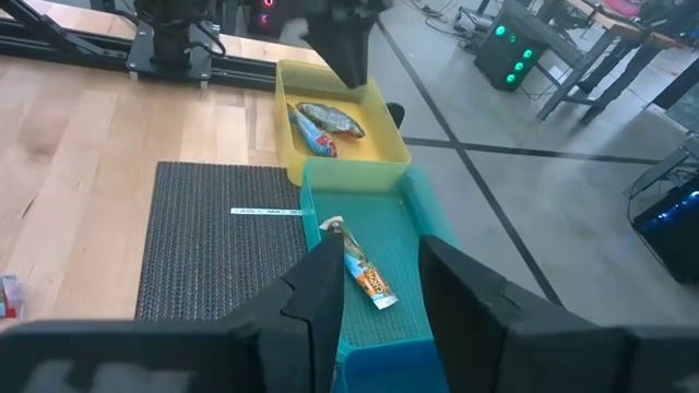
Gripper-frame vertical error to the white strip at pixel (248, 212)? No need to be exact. down by 0.13m
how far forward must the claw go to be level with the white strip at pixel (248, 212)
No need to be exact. 0.34m
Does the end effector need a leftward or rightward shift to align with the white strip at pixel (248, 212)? left
